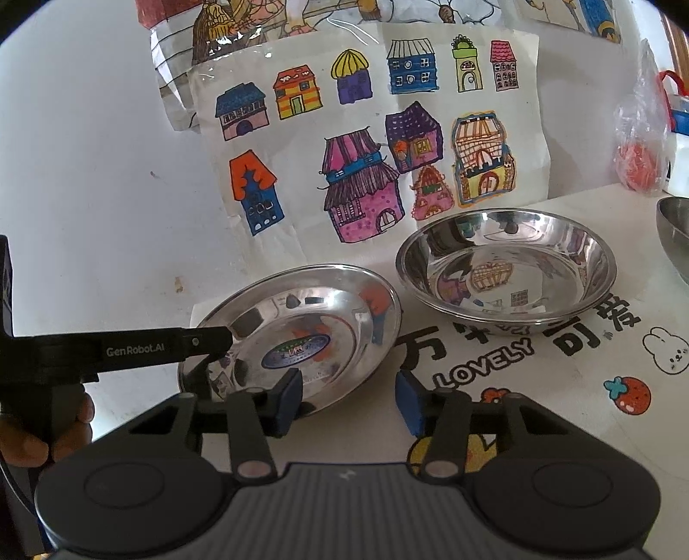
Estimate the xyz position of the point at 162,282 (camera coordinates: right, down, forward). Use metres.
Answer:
(-0.206, -0.019, 0.312)

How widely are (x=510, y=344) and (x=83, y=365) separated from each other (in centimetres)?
23.2

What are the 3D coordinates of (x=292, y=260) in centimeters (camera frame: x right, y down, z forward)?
(-5.9, -4.0, 32.9)

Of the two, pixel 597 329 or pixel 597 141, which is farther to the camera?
pixel 597 141

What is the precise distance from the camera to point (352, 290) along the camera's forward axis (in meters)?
0.216

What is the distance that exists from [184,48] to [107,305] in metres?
0.300

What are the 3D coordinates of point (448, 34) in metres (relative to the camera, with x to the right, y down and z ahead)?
(0.103, -0.273, 0.232)

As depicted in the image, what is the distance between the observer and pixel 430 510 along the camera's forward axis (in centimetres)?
4.4

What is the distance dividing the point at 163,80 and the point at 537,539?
36.3cm

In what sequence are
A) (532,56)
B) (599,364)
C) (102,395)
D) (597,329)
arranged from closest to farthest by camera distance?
(599,364), (597,329), (532,56), (102,395)

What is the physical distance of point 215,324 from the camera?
21.8cm

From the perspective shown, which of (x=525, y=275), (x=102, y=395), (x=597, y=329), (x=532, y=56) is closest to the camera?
(x=597, y=329)

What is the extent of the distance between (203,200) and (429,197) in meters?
0.231

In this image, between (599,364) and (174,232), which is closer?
(599,364)

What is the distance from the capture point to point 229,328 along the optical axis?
0.219 metres

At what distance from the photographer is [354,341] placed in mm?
189

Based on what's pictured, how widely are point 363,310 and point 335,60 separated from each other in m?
0.232

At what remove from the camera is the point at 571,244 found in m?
0.207

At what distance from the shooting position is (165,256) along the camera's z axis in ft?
0.980

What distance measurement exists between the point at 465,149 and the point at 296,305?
24.2cm

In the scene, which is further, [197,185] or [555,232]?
[197,185]

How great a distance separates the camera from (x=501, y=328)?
174 mm

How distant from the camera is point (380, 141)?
0.282 m
